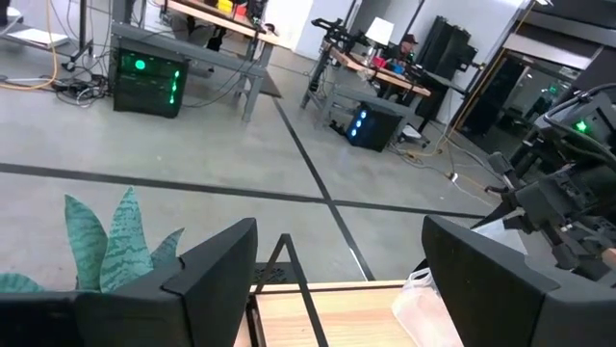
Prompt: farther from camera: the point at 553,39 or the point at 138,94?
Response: Of the point at 553,39 and the point at 138,94, the more remote from the camera is the point at 553,39.

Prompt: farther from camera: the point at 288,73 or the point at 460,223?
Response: Of the point at 288,73 and the point at 460,223, the more remote from the camera is the point at 288,73.

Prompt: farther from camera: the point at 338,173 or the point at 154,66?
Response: Of the point at 338,173 and the point at 154,66, the more remote from the camera is the point at 338,173.

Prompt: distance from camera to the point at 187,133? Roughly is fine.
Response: Measured from the camera, the point at 187,133 is 8 feet away.

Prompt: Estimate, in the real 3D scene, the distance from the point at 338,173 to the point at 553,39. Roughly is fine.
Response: Between the point at 338,173 and the point at 553,39, the distance is 13 feet.

